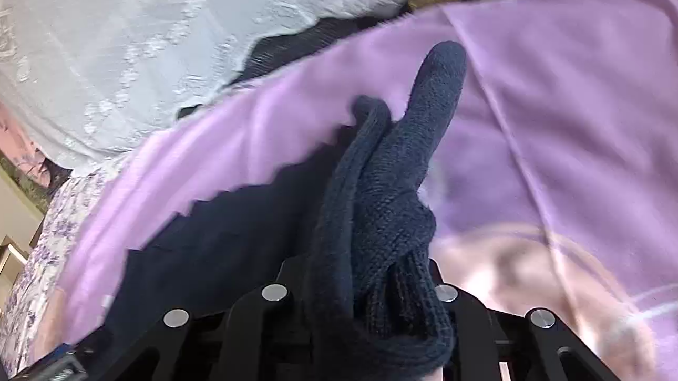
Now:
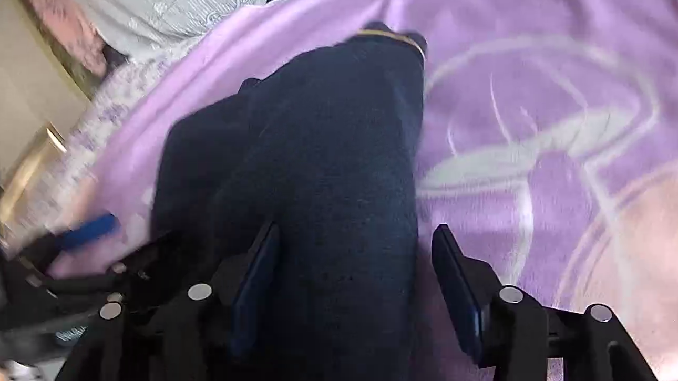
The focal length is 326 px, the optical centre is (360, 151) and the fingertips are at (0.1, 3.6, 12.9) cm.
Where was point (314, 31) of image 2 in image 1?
[203, 160]
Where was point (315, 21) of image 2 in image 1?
[203, 150]
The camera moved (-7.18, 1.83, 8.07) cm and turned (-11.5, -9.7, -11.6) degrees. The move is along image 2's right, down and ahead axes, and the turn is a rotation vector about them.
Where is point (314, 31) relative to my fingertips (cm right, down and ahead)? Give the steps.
Same point in image 1: (203, 160)
Lens distortion: too large to triangulate
Estimated depth ≈ 28.8 cm
Right of the camera ≈ -4.3 cm
Down from the camera ≈ -11.3 cm
Offset = (right, down, depth) − fingertips = (-4.3, -11.3, 28.8) − (0.1, 3.6, 12.9) = (-4.4, -14.9, 15.9) cm
Between the fingers? no
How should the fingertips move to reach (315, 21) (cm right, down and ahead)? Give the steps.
Same point in image 1: (203, 150)
Lens distortion: too large to triangulate
Estimated depth ≈ 29.9 cm
Right of the camera ≈ -4.4 cm
Down from the camera ≈ -12.8 cm
Offset = (right, down, depth) − fingertips = (-4.4, -12.8, 29.9) − (0.1, 3.6, 12.9) = (-4.5, -16.4, 17.0) cm
Between the fingers? no
